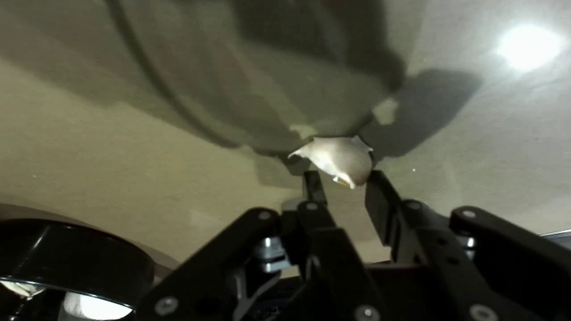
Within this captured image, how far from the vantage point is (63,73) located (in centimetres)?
13.2

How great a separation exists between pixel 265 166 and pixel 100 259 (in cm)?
15.9

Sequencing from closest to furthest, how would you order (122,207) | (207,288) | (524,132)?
1. (207,288)
2. (524,132)
3. (122,207)

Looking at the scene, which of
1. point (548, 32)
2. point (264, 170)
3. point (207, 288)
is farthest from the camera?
point (264, 170)

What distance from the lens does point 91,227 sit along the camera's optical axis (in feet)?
0.810

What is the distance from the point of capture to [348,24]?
0.108m

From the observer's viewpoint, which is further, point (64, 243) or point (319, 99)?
point (64, 243)

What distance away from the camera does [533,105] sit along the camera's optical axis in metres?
0.130

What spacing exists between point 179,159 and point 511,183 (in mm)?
175

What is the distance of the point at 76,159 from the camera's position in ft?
0.586

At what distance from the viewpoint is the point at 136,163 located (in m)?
0.178

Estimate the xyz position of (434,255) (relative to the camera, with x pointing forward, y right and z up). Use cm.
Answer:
(9.2, 4.1, -2.6)

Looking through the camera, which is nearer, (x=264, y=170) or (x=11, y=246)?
(x=264, y=170)

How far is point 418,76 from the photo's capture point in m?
0.123

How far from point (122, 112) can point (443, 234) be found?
13.8 centimetres

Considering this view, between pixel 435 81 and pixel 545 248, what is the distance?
6.6 centimetres

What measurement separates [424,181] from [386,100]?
0.063 m

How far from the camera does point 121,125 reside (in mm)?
155

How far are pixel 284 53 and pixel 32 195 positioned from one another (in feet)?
0.656

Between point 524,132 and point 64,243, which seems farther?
point 64,243

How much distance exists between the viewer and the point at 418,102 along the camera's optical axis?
13.2 cm

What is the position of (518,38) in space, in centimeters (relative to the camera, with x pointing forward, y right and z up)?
(10.8, 7.6, 4.1)

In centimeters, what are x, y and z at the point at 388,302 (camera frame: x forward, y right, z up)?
(8.2, 2.5, -3.5)
